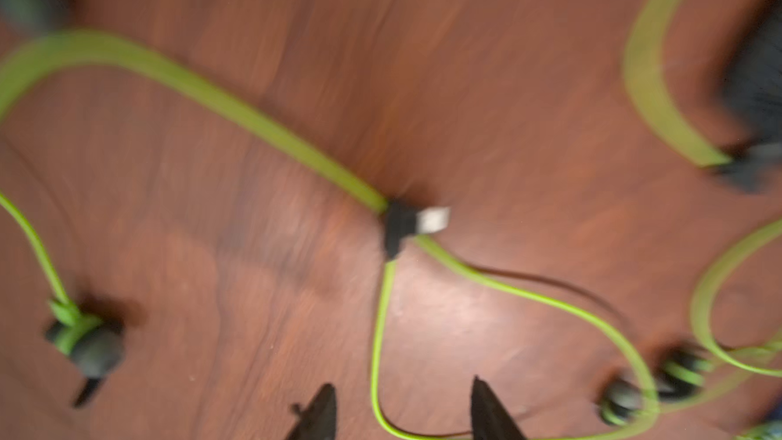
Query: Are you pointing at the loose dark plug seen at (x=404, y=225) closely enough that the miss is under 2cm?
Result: No.
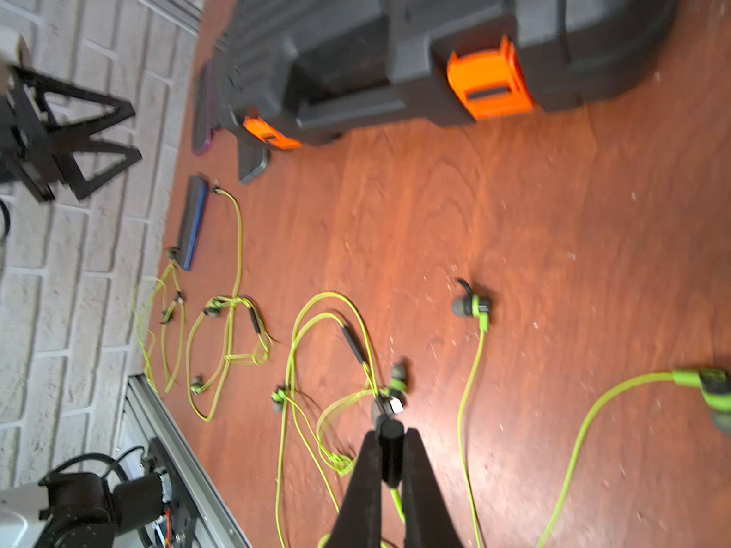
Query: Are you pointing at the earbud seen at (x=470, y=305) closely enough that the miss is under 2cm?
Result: No.
